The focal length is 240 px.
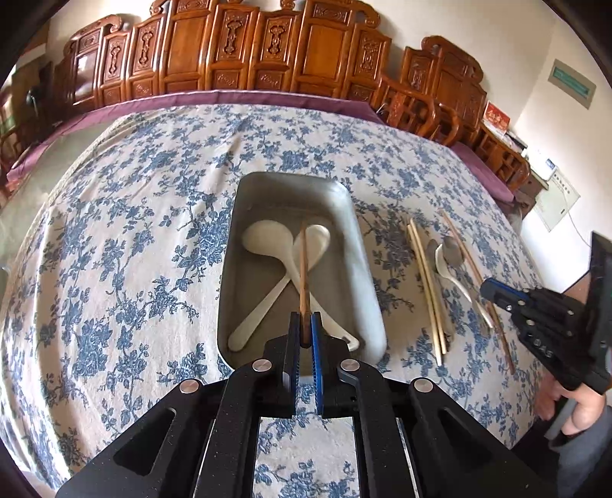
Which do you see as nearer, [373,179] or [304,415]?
[304,415]

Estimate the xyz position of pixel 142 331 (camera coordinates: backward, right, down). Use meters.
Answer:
(-0.175, -0.152, 0.066)

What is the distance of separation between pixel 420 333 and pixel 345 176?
0.268 m

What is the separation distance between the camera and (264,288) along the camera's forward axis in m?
0.225

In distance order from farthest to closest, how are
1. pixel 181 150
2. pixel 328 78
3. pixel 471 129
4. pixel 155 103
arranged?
pixel 471 129
pixel 328 78
pixel 155 103
pixel 181 150

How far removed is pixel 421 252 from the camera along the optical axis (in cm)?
28.5

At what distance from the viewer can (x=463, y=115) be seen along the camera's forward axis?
3.511ft

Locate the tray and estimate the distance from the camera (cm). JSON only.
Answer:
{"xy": [360, 268], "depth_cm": 21.2}

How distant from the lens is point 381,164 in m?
0.428

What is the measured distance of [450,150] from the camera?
25.37 inches

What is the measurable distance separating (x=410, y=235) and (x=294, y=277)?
0.181 m

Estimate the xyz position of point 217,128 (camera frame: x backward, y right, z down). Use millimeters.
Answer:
(-403, -182, -272)

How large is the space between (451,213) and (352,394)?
1.448ft

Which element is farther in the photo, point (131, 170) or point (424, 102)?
point (424, 102)

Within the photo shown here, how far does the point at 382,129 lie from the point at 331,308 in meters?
0.575

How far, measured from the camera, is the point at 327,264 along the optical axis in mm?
257

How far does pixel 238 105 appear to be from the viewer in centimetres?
49.2

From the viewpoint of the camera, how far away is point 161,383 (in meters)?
0.154
